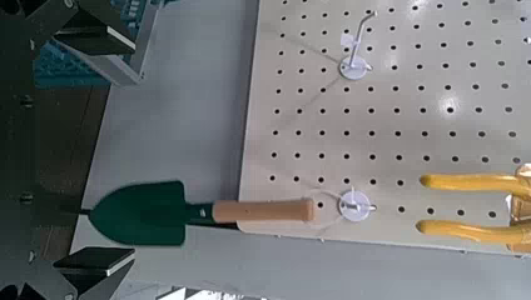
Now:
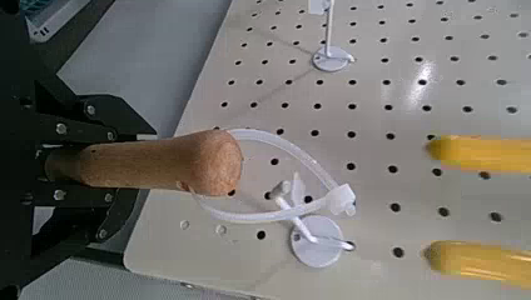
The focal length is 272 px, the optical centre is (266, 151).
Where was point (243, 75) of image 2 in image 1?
[286, 84]
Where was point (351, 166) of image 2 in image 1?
[372, 157]
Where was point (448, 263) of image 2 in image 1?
[427, 231]
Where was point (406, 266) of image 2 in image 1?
[405, 219]
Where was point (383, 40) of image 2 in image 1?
[393, 47]
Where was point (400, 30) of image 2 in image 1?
[406, 37]
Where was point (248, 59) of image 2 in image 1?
[287, 68]
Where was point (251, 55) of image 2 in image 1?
[288, 64]
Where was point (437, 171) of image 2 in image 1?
[426, 158]
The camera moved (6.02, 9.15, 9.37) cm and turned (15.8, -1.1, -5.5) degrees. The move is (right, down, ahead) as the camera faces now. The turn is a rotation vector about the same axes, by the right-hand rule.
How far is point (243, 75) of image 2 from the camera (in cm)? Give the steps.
Match in image 1: (286, 84)
Lens distortion: small
Without the rotation = (286, 84) rotated by (-15.8, 1.1, 5.5) degrees = (293, 163)
Shift in y = 163 - 75 = 88 px
Pixels from centre = 163 - 151 = 12 px
Depth = (focal length · move down - pixels from centre · move ahead) / shift = (272 · 9.15 - 12 · 9.37) / 88 = (2488.8 - 112.44) / 88 = 2376.36 / 88 = 27.0 cm
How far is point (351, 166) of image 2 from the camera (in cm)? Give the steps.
Match in image 1: (372, 157)
Lens distortion: small
Without the rotation = (372, 157) rotated by (-15.8, 1.1, 5.5) degrees = (379, 246)
Shift in y = 246 - 166 = 80 px
Pixels from centre = 246 - 151 = 95 px
Depth = (focal length · move down - pixels from centre · move ahead) / shift = (272 · 9.15 - 95 · 9.37) / 80 = (2488.8 - 890.15) / 80 = 1598.65 / 80 = 20.0 cm
